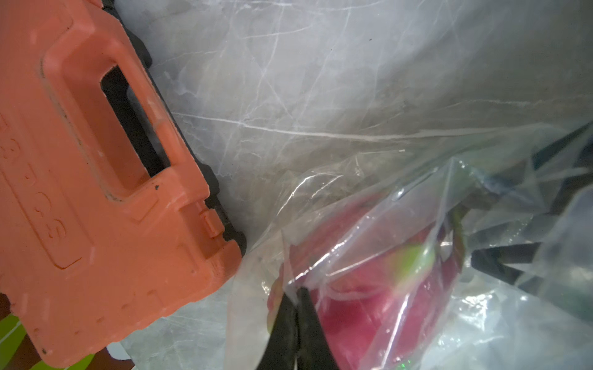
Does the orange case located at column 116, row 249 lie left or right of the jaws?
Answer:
My answer: left.
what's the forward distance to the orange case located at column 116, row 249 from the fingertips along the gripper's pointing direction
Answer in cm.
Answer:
The orange case located at column 116, row 249 is 5.1 centimeters ahead.
